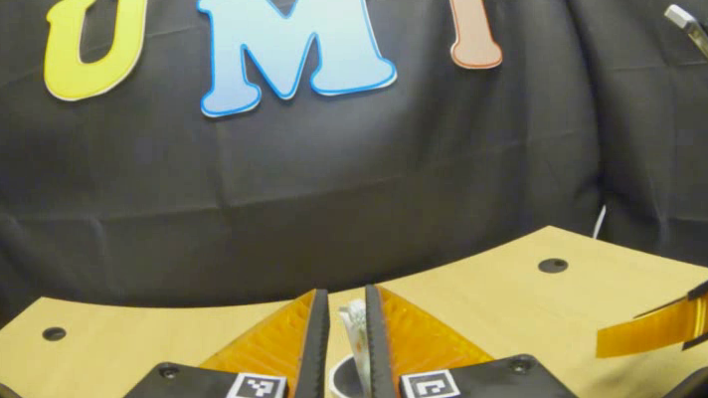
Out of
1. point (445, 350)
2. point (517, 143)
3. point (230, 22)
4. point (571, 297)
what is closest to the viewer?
point (445, 350)

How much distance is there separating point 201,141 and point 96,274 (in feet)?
1.735

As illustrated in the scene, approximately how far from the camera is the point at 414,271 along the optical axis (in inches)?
30.30

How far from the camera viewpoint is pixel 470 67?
692 mm

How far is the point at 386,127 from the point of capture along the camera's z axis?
69.8 cm

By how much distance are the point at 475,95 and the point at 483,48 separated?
15.1cm

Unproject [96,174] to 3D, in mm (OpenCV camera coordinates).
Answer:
(-641, -31, 599)

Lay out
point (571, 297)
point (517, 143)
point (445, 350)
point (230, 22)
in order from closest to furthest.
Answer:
point (445, 350), point (571, 297), point (230, 22), point (517, 143)

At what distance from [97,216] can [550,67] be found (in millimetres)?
1347

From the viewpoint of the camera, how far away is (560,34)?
2.380ft

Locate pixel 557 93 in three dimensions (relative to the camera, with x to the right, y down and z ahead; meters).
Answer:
(0.615, -0.323, 0.751)

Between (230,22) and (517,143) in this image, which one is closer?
(230,22)

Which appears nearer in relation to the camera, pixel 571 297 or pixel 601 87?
pixel 571 297

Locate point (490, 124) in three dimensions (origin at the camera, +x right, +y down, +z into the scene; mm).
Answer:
(356, -203, 740)

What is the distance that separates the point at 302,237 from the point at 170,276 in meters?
0.356

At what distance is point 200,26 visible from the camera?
60.7cm

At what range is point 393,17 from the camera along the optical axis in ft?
2.155

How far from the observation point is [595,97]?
75.9 centimetres

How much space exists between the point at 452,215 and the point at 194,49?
794mm

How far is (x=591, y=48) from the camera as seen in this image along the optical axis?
2.291ft

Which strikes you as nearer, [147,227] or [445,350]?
[445,350]

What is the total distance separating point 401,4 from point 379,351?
837 millimetres

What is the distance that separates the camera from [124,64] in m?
0.577
